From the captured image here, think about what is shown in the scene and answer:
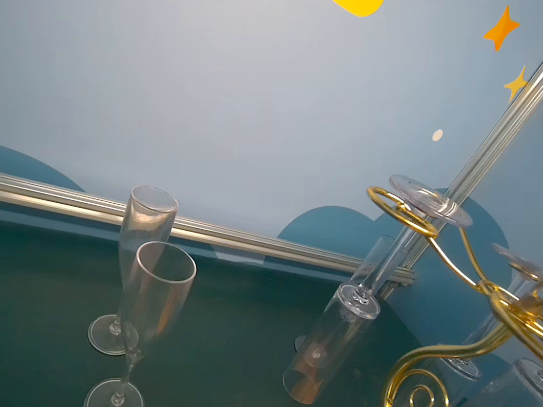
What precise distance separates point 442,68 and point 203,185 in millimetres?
507

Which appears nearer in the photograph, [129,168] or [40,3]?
[40,3]

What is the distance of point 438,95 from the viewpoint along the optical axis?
2.430ft

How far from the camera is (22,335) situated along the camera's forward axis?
35.3 centimetres

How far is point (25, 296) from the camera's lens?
398 millimetres

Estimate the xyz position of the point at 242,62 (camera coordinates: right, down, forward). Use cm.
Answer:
(-5.0, -20.3, 55.0)

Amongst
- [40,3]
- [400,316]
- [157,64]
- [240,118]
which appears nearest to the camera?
[40,3]

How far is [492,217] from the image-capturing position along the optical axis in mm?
836

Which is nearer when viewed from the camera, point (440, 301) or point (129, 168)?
point (129, 168)

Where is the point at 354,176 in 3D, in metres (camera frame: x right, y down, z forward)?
(0.177, -0.049, 0.759)

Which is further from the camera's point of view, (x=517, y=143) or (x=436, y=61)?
(x=517, y=143)

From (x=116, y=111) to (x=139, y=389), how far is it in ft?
1.25

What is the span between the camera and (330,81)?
628 mm

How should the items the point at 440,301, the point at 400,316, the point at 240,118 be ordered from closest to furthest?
the point at 240,118
the point at 440,301
the point at 400,316

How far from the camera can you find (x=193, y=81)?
531 mm

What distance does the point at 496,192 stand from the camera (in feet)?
2.77

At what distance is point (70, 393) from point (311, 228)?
22.65 inches

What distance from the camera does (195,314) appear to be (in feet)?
1.72

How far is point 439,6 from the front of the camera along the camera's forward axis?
64.3 cm

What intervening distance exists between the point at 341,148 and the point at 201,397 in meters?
0.51

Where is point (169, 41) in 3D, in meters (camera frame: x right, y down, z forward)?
(-0.151, -0.214, 0.492)

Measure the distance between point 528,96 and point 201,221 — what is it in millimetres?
755

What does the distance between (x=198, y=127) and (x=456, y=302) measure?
735 millimetres
